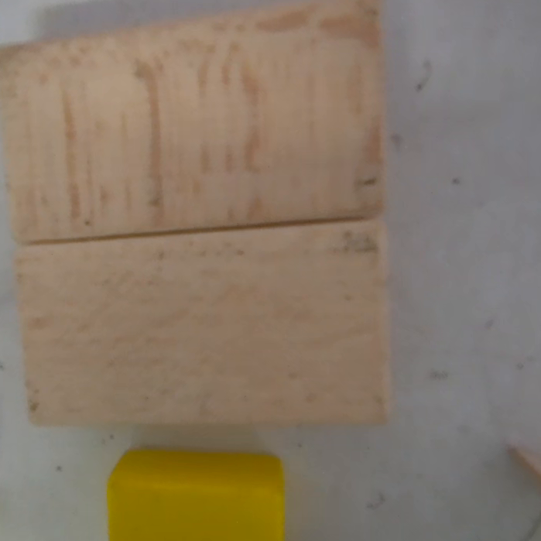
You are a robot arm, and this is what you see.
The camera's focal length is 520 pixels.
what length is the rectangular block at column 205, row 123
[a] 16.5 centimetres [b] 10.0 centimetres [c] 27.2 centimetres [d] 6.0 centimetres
[d]

